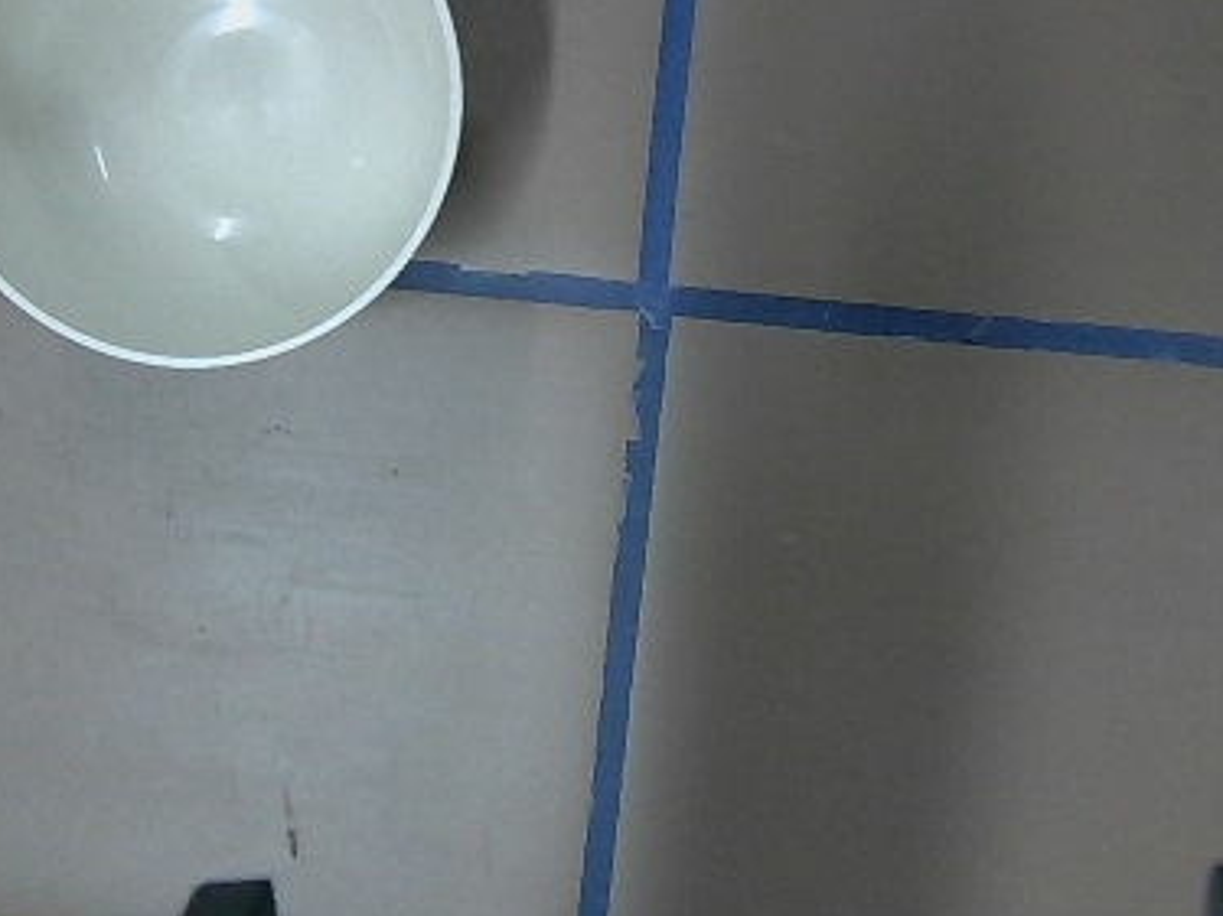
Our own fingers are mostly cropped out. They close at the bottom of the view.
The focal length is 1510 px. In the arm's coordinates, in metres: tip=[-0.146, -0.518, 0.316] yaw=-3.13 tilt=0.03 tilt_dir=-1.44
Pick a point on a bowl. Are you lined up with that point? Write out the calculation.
Bowl: pixel (190, 63)
Where the gripper would land: (666, 453)
Gap right in the picture ≈ -0.146 m
Gap up in the picture ≈ 0.127 m
Picture right, in the arm's axes = (cos(yaw), sin(yaw)) = (cos(-3.13), sin(-3.13)) = (-1.000, -0.012)
Picture up, in the arm's axes = (-sin(yaw), cos(yaw)) = (0.012, -1.000)
Move = gap right · picture right + gap up · picture up = -0.146 · (-1.000, -0.012) + 0.127 · (0.012, -1.000) = (0.148, -0.125) m
New position = tip + move = (-0.146, -0.518) + (0.148, -0.125) = (0.002, -0.643) m
Distance to move = √(0.148² + (-0.125)²) = 0.194 m
Lined up (within 0.02 m)? 0.194 ≥ 0.02, so no
